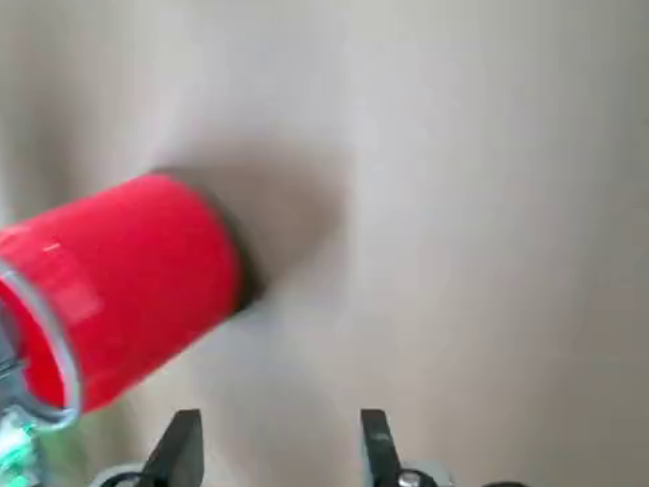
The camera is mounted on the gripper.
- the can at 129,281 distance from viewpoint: 43.0 cm.
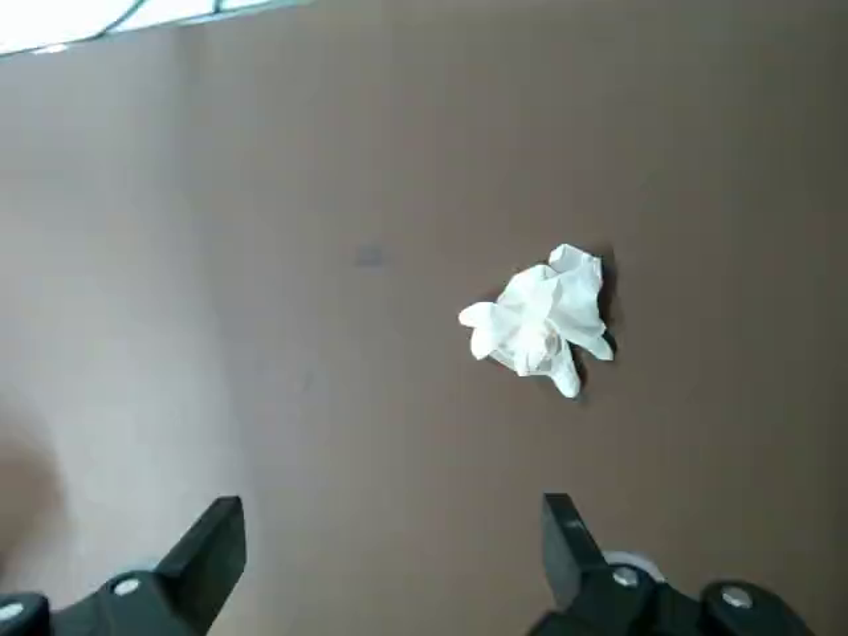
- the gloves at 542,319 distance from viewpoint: 50.8 cm.
